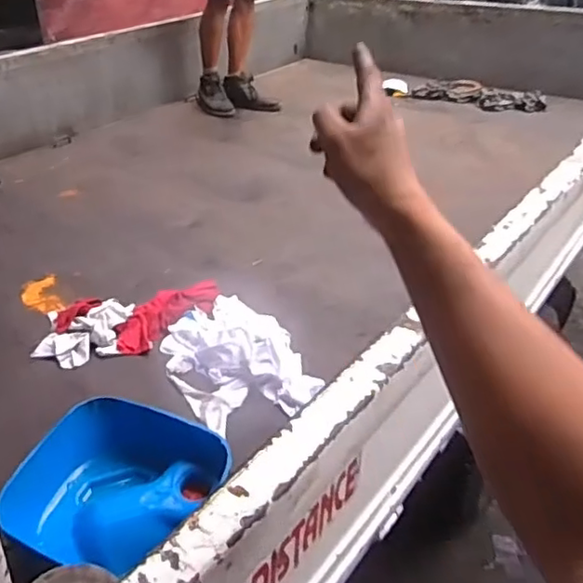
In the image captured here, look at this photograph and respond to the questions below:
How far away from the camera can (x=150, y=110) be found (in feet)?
8.31

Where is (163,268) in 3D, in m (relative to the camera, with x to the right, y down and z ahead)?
(-0.333, -0.062, 1.502)

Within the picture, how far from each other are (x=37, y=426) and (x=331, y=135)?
852 millimetres

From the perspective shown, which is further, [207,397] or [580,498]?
[207,397]

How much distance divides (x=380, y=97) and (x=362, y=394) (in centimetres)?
31.9

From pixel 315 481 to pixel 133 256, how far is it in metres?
1.08

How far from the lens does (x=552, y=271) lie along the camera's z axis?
1.53 meters

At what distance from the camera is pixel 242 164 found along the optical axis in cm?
217.7

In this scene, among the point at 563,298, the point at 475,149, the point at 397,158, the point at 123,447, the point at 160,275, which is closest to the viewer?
the point at 397,158

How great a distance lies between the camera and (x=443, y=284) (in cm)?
43.5

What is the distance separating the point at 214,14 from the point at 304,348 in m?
1.62

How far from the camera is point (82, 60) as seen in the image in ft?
7.37

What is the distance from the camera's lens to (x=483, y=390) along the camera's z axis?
41.2cm

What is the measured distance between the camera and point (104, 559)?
829 mm

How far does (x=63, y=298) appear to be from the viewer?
54.81 inches

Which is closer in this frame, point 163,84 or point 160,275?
point 160,275

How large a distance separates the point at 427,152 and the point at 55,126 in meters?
1.45

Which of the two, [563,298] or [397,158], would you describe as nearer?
[397,158]

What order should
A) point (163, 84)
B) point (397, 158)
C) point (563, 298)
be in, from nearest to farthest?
point (397, 158)
point (563, 298)
point (163, 84)

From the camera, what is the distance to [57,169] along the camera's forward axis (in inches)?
79.85

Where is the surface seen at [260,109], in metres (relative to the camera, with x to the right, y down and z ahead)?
(-0.144, -0.798, 2.576)

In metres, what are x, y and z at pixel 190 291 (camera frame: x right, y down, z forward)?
(-0.245, -0.003, 1.400)

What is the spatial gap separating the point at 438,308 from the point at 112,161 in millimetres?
1964
